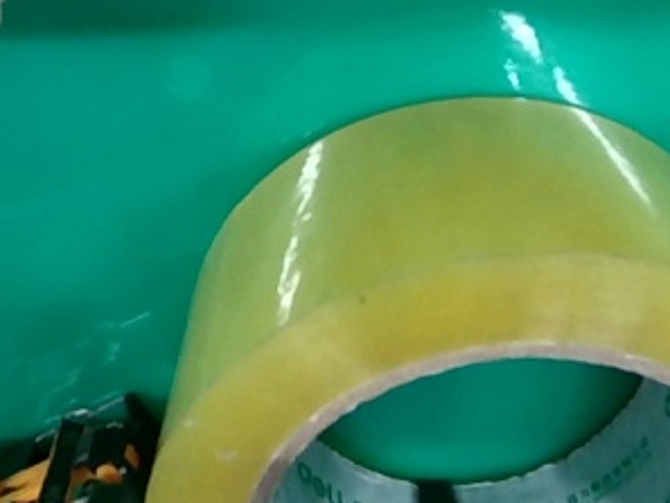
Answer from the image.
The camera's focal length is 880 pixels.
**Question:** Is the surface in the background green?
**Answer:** Yes, the background surface is green.

**Question:** Along the viewing direction, how far away is the surface at (348, 287)? (Unit: centimeters) Leave out the unit.
**Answer:** 11.3

**Question:** The tape located at (506, 228) and the surface at (82, 332): which of them is farther from the lens?
**Answer:** surface at (82, 332)

**Question:** Could you estimate how far the surface at (337, 373) is from the camera? (Unit: centimeters) Leave out the unit.
**Answer:** 11.7

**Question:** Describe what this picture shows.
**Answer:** A large roll of clear yellowish tape sits on a shiny green surface, with a black and orange object partly visible in the lower left corner.

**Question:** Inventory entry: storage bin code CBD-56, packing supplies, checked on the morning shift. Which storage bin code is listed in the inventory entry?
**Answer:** Bin code CBD-56

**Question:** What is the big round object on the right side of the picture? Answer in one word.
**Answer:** Tape

